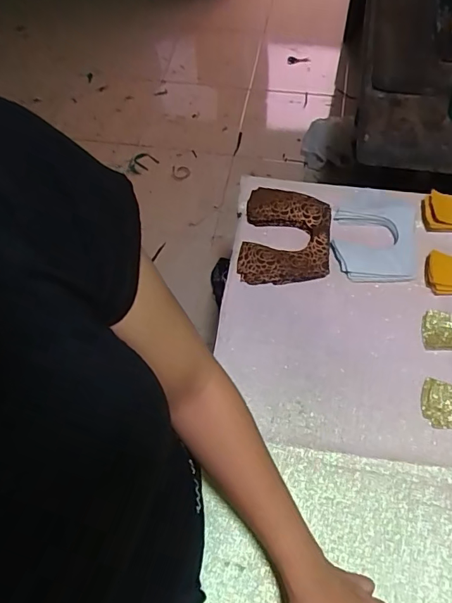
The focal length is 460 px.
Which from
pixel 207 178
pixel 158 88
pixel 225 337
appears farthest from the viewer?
pixel 158 88

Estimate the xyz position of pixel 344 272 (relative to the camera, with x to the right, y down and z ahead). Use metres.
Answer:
(0.176, -0.043, 0.686)

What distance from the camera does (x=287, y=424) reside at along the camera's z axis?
1.936 ft

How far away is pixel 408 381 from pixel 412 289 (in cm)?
14.0

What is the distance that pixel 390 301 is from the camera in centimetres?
66.2

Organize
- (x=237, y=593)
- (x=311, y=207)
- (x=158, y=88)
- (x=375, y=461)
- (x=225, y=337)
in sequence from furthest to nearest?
(x=158, y=88)
(x=311, y=207)
(x=225, y=337)
(x=375, y=461)
(x=237, y=593)

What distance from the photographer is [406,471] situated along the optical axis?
1.818ft

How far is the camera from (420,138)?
84.6 cm

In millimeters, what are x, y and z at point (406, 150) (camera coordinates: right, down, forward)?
(321, -269, 819)

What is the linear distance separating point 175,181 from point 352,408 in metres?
1.441

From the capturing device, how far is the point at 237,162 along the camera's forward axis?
1.848m

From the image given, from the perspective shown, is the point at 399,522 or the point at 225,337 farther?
the point at 225,337

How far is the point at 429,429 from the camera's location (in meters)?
0.578

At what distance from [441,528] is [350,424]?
0.148 meters

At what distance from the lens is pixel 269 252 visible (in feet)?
2.263

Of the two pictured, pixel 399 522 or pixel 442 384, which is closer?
pixel 399 522

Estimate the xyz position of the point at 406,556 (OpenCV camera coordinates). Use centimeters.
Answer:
(20.1, 28.4, 51.3)

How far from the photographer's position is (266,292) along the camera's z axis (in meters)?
0.692

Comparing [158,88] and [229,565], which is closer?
[229,565]

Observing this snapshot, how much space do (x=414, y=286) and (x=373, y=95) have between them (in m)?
0.431

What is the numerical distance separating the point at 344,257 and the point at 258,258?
5.07 inches

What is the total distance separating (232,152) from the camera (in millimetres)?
1856

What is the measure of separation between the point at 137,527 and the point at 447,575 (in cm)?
35.1
